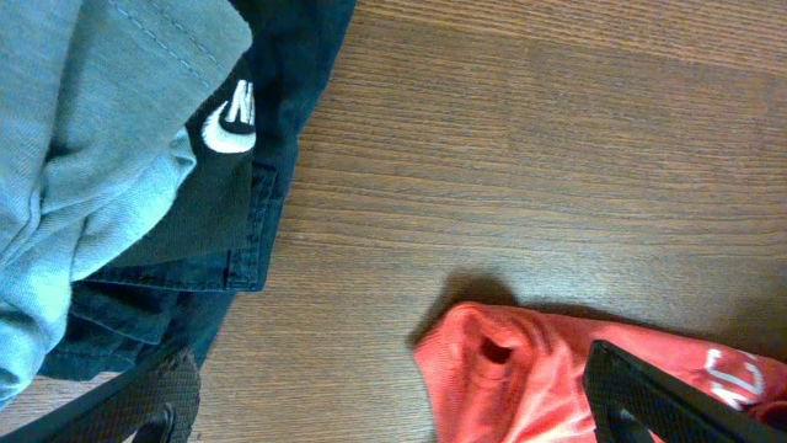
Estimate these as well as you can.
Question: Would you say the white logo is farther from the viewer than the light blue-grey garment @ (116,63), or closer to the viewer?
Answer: farther

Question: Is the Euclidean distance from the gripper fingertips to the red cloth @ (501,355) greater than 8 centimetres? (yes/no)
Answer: yes

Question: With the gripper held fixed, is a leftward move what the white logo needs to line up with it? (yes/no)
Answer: no

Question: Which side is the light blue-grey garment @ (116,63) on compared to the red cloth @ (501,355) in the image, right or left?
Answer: left

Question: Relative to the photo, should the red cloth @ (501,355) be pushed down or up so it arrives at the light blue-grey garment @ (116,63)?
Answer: up

